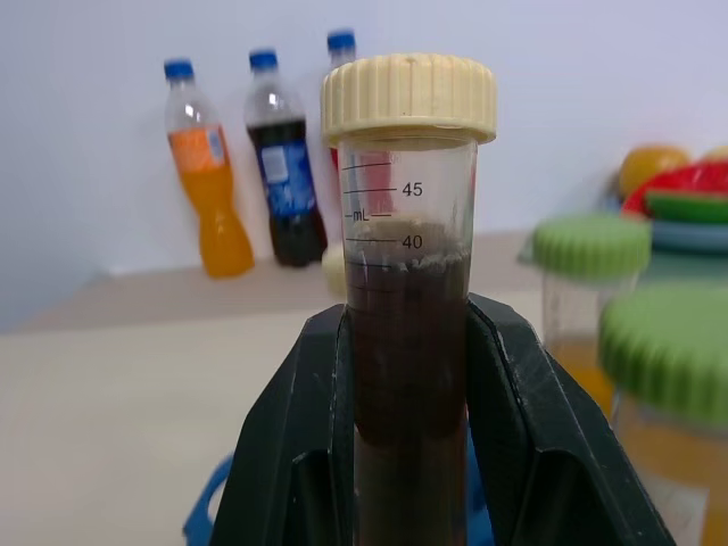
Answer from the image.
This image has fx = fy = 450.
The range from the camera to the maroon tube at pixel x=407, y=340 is 8.3 centimetres.
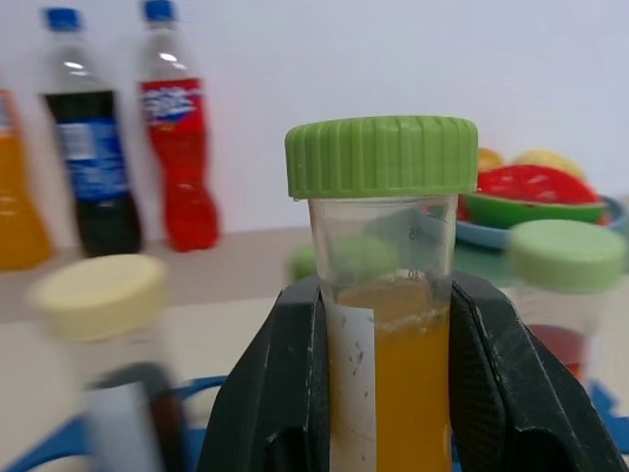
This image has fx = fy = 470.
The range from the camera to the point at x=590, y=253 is 13.2 centimetres.
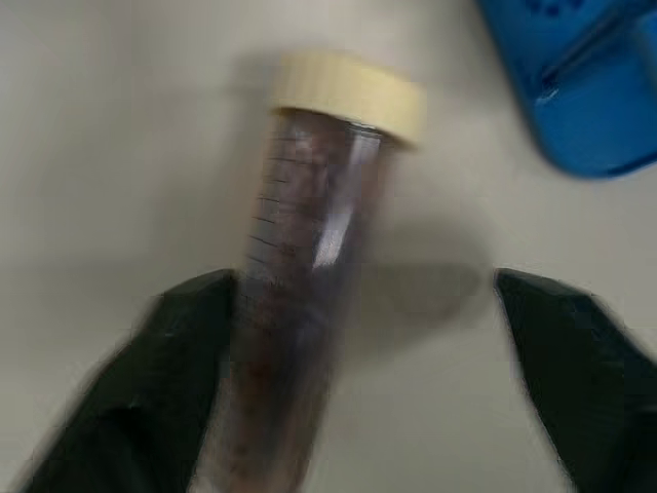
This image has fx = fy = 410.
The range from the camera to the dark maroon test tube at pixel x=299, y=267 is 8.3 centimetres.
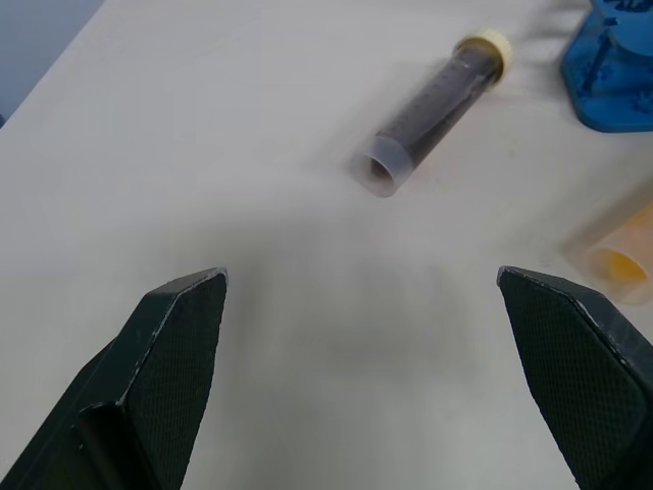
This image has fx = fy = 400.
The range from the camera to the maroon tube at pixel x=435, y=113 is 19.3 centimetres.
